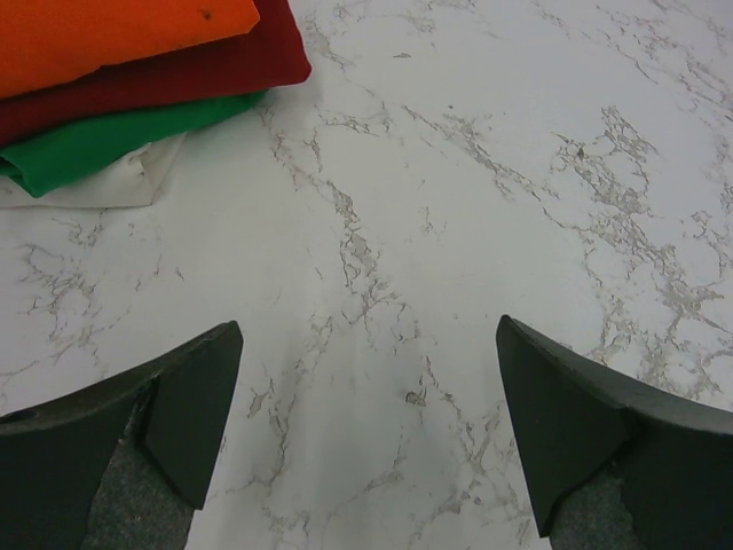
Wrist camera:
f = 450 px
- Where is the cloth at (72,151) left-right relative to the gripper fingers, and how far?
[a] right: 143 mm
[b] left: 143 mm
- b
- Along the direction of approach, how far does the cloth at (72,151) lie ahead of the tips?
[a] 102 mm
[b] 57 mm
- a
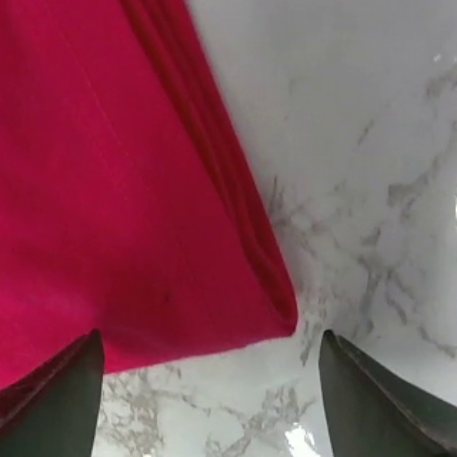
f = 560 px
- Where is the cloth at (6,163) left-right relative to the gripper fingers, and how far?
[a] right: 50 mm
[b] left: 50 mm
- b
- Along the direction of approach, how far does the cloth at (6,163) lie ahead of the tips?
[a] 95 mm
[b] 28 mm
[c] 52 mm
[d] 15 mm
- b
